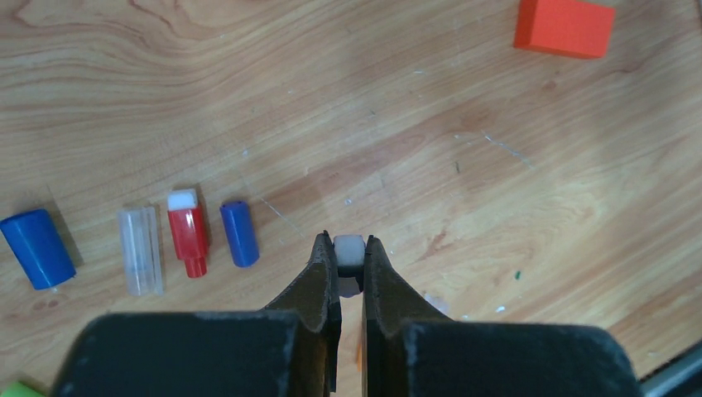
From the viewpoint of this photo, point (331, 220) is nineteen centimetres away.
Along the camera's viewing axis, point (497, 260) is twenty-two centimetres out.
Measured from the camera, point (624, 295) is twenty-six centimetres away.
